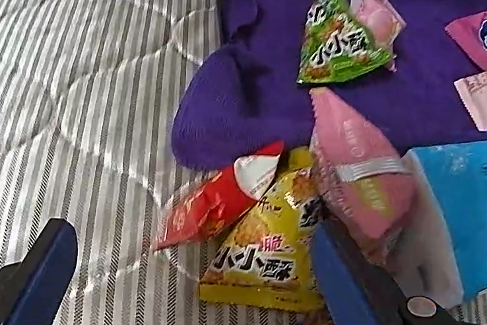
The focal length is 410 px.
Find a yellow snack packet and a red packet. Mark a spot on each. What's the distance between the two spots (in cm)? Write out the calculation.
Yellow snack packet: at (260, 265), depth ≈ 18.4 cm
Red packet: at (198, 217), depth ≈ 17.5 cm
Offset in the image plane ≈ 4.0 cm
Depth offset = 18.4 - 17.5 = 0.9 cm
Straight-line distance = sqrt(offset in the image plane^2 + depth offset^2) = sqrt(4.0^2 + 0.9^2) = 4.1 cm
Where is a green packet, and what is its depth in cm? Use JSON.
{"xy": [341, 51], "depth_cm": 25.7}
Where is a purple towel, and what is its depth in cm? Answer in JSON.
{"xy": [242, 101], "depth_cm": 22.7}
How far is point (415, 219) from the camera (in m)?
0.183
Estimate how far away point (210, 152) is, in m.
0.226
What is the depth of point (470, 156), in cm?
18.7
